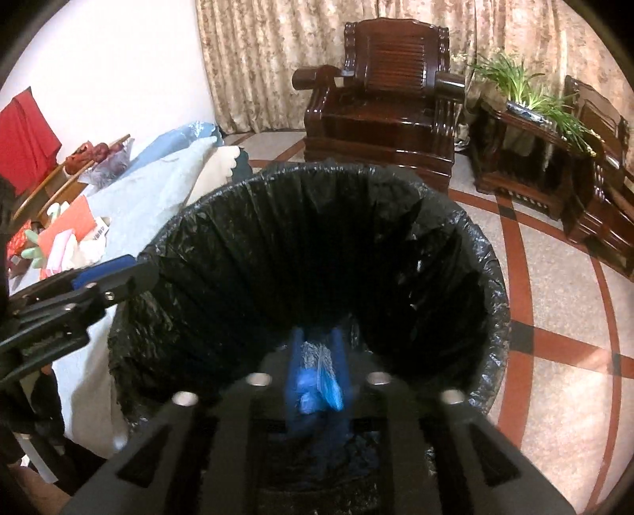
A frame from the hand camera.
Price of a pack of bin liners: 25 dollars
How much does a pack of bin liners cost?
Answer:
A pack of bin liners costs 25 dollars.
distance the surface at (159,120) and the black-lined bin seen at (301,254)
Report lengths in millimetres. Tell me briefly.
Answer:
Just about 2262 mm.
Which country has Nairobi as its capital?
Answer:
Kenya
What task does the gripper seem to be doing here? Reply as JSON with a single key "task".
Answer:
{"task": "putting a piece of blue and clear plastic into a trash bin"}
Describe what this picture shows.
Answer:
A gripper holds a crumpled blue and clear item over a bin lined with a black plastic bag, in a room with dark wooden chairs, a potted plant, patterned curtains and a tiled floor.
